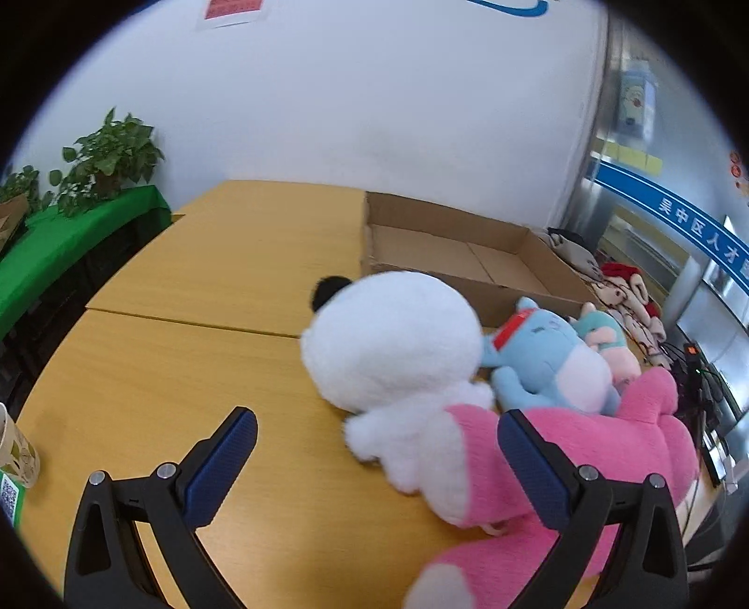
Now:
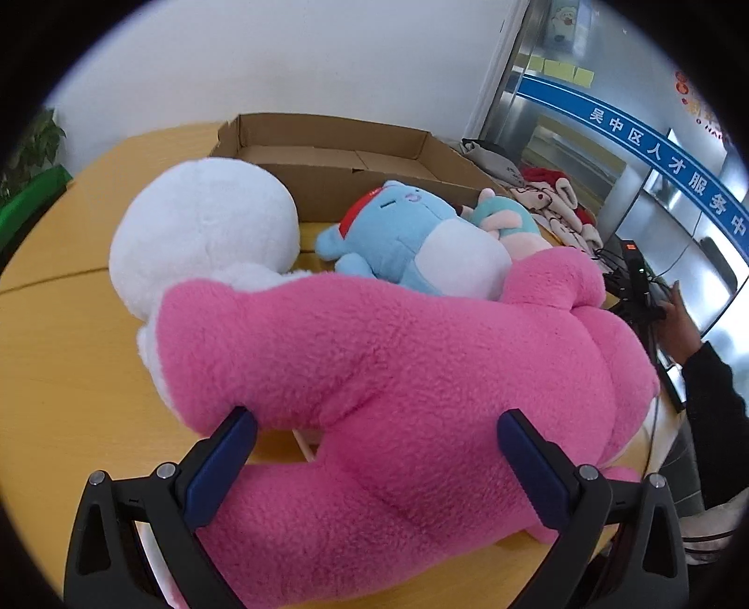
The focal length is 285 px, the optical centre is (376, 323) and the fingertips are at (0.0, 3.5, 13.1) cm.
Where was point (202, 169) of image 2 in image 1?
[427, 292]
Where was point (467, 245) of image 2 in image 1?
[591, 368]
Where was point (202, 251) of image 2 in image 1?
[441, 373]
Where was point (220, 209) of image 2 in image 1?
[450, 336]
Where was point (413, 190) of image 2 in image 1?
[551, 316]
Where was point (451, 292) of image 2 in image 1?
[577, 404]
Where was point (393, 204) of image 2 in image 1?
[542, 331]
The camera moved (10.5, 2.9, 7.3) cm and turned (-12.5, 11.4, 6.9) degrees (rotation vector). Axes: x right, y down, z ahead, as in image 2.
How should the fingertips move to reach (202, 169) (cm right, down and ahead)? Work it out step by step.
Match in image 1: (427, 292)
Lens distortion: too large to triangulate
Depth ≈ 15.0 cm
Right of the camera ≈ -12.1 cm
Down from the camera ≈ -10.7 cm
From the fingertips = (right, down, depth) − fingertips = (-12.1, -10.7, 15.0) − (0.0, 3.5, 13.1) = (-12.1, -14.2, 1.9) cm
Between the fingers? no
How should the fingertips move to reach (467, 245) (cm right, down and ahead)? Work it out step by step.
Match in image 1: (591, 368)
Lens distortion: too large to triangulate
Depth ≈ 20.6 cm
Right of the camera ≈ 7.0 cm
Down from the camera ≈ -6.1 cm
From the fingertips = (right, down, depth) − fingertips = (7.0, -6.1, 20.6) − (0.0, 3.5, 13.1) = (7.0, -9.6, 7.5) cm
Between the fingers? no
